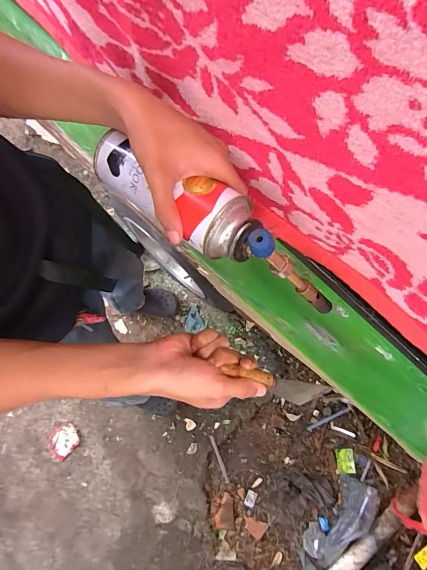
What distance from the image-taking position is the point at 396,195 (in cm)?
24.2

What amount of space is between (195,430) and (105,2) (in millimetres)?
1189

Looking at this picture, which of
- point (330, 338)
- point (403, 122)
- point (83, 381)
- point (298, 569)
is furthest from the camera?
point (298, 569)

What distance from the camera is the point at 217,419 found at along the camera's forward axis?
124.5cm

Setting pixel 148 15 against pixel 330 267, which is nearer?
pixel 148 15

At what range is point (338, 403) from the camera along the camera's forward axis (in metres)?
1.28

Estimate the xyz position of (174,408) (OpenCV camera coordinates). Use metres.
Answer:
(-0.135, 0.426, 1.237)

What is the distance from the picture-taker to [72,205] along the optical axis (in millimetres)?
461

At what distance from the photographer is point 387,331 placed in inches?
14.49

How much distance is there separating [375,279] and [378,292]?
15 millimetres

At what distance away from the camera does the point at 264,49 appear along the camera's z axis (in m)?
0.23

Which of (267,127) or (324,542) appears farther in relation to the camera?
(324,542)

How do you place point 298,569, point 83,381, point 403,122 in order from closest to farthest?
point 403,122
point 83,381
point 298,569

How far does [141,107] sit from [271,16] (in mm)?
132

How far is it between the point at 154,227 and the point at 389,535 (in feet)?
3.82

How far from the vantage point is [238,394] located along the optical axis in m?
0.36

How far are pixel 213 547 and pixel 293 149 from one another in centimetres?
130.0

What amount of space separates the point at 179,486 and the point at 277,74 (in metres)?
1.26

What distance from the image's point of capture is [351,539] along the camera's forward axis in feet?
3.67

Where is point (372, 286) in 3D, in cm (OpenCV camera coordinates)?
(15.1, 0.1, 33.9)

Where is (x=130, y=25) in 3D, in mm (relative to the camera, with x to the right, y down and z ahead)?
(-71, -220, 304)

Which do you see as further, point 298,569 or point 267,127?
point 298,569

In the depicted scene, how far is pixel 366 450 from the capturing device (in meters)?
1.23
